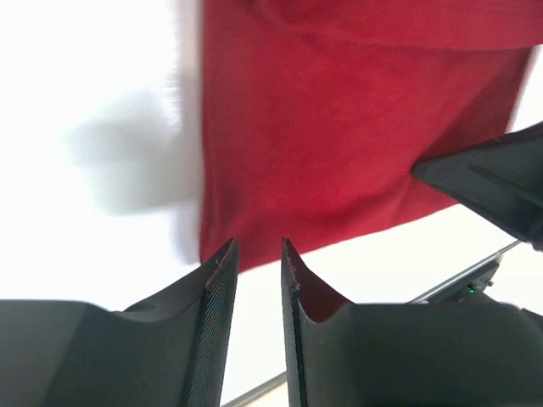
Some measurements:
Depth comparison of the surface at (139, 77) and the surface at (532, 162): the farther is the surface at (532, 162).
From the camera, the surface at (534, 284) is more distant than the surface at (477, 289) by 19 cm.
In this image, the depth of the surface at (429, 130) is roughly 23 cm.
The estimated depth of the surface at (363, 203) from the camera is 23 cm.
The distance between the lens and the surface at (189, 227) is 17 cm.
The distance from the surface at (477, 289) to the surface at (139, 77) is 53 cm.
